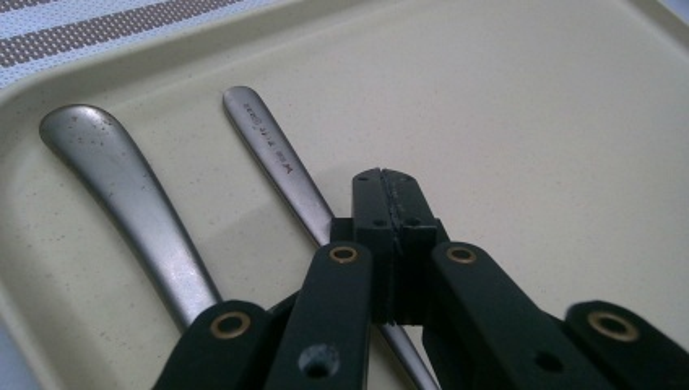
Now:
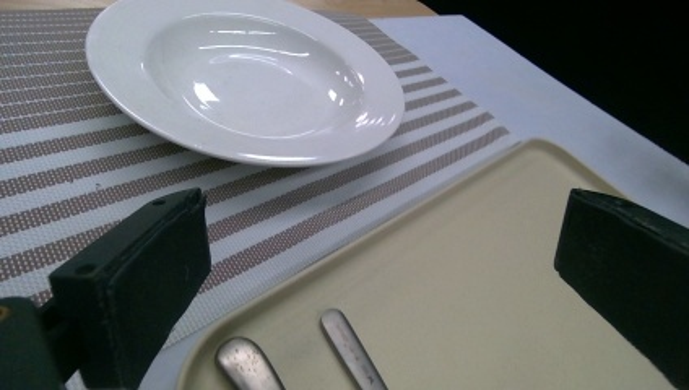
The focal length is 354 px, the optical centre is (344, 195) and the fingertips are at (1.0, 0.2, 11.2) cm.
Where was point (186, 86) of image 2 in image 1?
out of view
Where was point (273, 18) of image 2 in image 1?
out of view
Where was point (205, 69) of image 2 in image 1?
out of view
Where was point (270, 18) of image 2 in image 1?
out of view
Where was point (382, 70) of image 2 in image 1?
out of view
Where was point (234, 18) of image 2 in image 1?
out of view
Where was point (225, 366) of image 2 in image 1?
[54, 136]
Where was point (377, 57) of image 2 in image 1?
out of view
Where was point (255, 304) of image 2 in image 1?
[108, 62]
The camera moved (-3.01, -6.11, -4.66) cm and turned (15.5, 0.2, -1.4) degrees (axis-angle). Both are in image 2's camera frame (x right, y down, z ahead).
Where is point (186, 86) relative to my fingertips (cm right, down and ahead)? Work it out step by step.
Match in image 1: out of view, so can't triangulate
Depth by eye ≈ 24.5 cm
Right of the camera = (x − centre x) × depth ÷ focal length = (186 − 344) × 24.5 ÷ 354 = -10.9 cm
Down from the camera = (y − centre y) × depth ÷ focal length = (86 − 195) × 24.5 ÷ 354 = -7.5 cm
Offset = (right, down, depth) − fingertips = (-10.9, -7.5, 24.5) − (1.0, 0.2, 11.2) = (-11.9, -7.7, 13.3) cm
If I closed now, would that point be between the fingertips? no
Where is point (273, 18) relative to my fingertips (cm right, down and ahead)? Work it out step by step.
Match in image 1: out of view, so can't triangulate
Depth by eye ≈ 31.0 cm
Right of the camera = (x − centre x) × depth ÷ focal length = (273 − 344) × 31.0 ÷ 354 = -6.2 cm
Down from the camera = (y − centre y) × depth ÷ focal length = (18 − 195) × 31.0 ÷ 354 = -15.5 cm
Offset = (right, down, depth) − fingertips = (-6.2, -15.5, 31.0) − (1.0, 0.2, 11.2) = (-7.2, -15.7, 19.8) cm
If I closed now, would that point be between the fingertips? no
